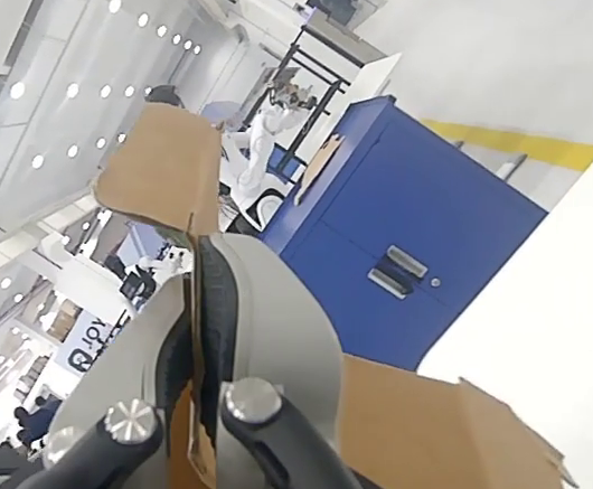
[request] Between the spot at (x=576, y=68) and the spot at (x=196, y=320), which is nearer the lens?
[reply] The spot at (x=196, y=320).
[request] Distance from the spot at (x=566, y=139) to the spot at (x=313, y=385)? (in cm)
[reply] 254.4 cm.
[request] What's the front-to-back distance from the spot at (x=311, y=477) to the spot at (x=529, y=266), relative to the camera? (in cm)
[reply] 60.7 cm.
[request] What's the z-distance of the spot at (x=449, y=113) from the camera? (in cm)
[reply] 375.3 cm.
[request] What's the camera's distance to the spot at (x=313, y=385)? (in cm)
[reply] 9.9 cm.
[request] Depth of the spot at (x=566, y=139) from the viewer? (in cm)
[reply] 237.7 cm.
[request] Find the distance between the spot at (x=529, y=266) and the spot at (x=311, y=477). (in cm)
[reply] 66.2 cm.
